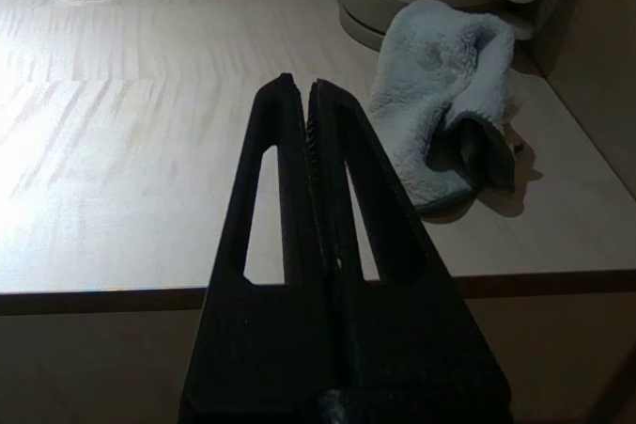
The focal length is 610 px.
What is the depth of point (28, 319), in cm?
32.4
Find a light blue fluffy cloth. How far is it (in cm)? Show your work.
Pixel: (436, 105)
Edges: (440, 213), (441, 3)
Apparent size = √((441 - 440)² + (213 - 3)²) = 210 px
Real size ≈ 13.7 cm
Depth = focal length × real size / apparent size = 610 × 13.7 / 210 = 39.8 cm
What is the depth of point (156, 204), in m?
0.37
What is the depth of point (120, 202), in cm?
37.1
